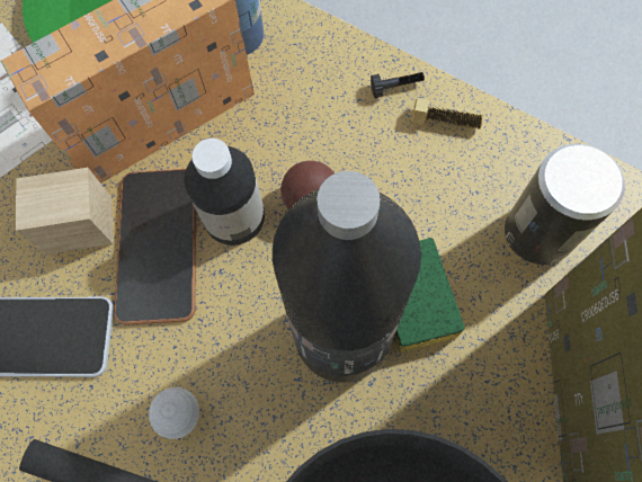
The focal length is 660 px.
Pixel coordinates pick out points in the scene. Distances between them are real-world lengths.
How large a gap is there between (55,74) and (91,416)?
300 millimetres

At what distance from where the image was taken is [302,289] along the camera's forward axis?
0.368 metres

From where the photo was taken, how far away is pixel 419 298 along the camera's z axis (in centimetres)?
58.6

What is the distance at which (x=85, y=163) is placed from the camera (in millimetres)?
623

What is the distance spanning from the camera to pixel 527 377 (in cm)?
59.2

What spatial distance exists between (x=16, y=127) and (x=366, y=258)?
51.0 centimetres

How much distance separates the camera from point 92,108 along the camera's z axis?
56.4 cm

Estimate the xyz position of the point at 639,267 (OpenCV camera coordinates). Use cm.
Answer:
(20.1, 1.7, 42.6)

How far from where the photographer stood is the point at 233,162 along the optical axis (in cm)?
54.4

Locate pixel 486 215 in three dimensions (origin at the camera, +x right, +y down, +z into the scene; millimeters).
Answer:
(160, -25, 645)

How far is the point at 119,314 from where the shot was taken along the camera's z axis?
610mm

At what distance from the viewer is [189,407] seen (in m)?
0.554

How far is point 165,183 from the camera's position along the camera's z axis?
2.150ft

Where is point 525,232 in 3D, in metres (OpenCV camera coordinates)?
(0.179, -0.008, 0.585)

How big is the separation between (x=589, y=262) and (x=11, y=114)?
23.23 inches
